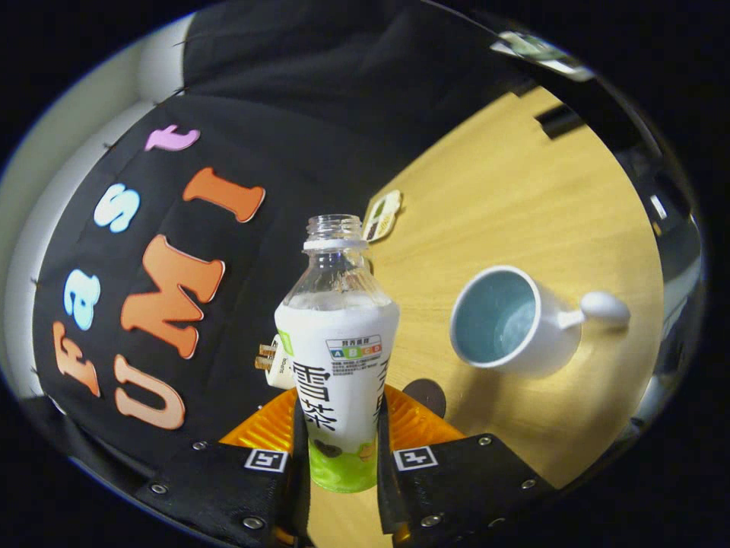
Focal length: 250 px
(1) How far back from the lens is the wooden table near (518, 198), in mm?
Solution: about 307 mm
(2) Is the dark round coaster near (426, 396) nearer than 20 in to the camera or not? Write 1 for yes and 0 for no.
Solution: 1
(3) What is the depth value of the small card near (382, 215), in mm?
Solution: about 700 mm
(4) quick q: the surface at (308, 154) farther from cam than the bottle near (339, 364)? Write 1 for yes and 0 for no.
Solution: 1
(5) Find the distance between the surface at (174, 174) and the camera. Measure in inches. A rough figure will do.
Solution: about 25 in
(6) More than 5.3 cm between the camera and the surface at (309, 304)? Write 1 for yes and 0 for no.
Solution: 1
